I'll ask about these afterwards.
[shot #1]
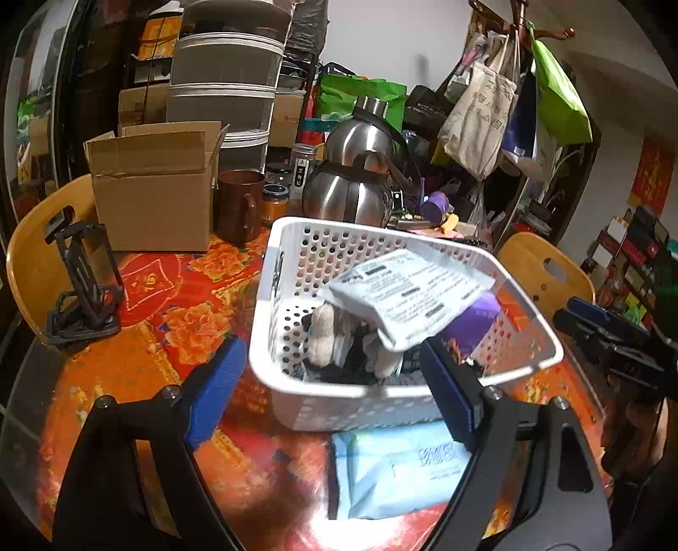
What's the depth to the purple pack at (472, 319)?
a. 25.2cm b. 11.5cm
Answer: a. 25.2cm
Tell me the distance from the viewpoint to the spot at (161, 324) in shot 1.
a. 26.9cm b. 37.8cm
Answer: a. 26.9cm
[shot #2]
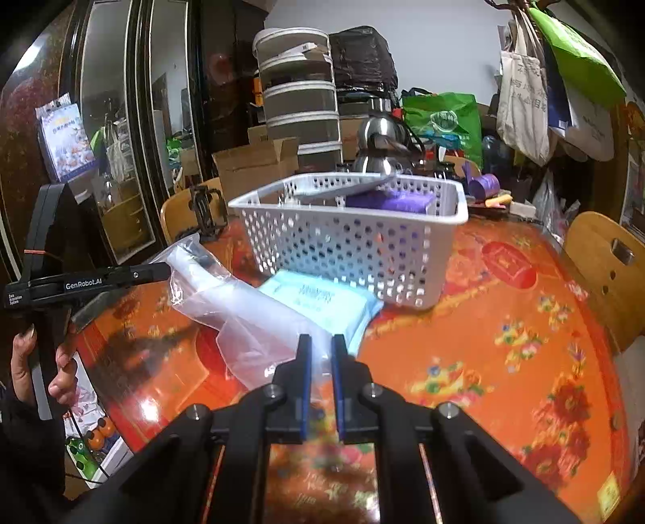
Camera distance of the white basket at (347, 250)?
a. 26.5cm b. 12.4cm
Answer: a. 26.5cm
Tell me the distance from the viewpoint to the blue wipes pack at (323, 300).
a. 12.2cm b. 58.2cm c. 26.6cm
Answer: c. 26.6cm
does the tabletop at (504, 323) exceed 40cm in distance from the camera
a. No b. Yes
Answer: a. No
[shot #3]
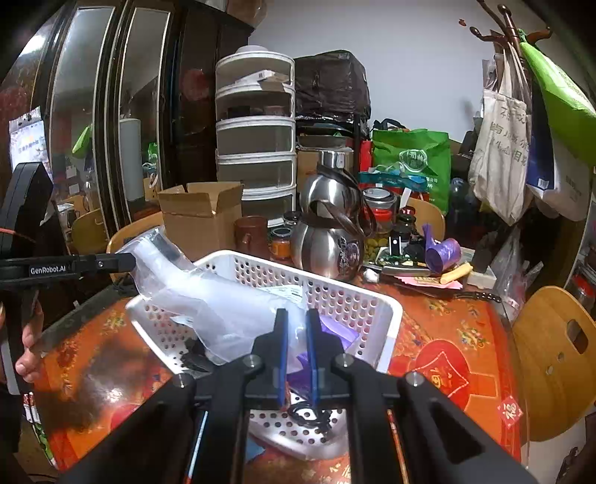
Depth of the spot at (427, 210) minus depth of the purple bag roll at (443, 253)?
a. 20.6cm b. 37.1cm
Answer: b. 37.1cm
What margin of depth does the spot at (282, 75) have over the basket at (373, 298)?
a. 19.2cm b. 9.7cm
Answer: a. 19.2cm
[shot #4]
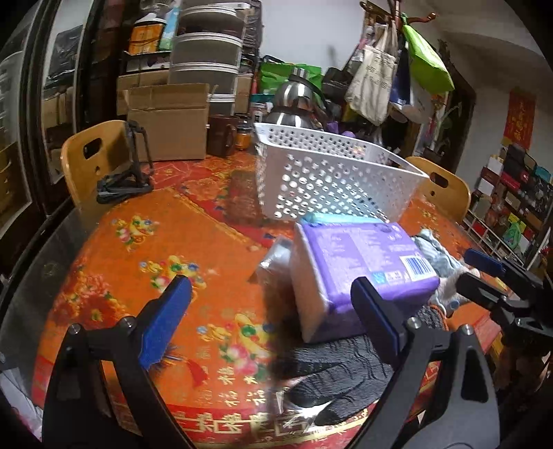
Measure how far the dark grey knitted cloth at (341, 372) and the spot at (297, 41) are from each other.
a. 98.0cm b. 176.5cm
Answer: b. 176.5cm
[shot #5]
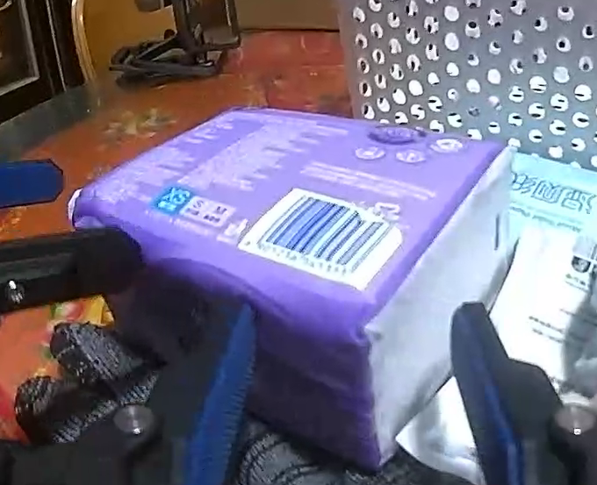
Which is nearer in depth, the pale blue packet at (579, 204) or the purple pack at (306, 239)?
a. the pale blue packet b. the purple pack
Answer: b. the purple pack
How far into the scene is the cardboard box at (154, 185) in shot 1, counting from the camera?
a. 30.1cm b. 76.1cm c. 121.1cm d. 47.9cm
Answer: a. 30.1cm
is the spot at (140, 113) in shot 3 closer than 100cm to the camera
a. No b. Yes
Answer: a. No
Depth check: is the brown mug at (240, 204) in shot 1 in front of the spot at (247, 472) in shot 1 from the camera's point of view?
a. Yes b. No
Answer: b. No
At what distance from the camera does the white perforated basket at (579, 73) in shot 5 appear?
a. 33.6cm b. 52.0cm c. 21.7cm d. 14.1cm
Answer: c. 21.7cm
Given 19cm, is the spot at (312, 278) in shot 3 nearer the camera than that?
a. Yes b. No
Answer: b. No
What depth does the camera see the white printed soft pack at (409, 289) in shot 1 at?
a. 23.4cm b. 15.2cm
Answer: a. 23.4cm
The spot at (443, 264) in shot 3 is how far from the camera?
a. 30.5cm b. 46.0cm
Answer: b. 46.0cm
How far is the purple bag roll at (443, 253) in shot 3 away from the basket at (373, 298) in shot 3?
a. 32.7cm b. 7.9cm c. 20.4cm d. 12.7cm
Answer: a. 32.7cm
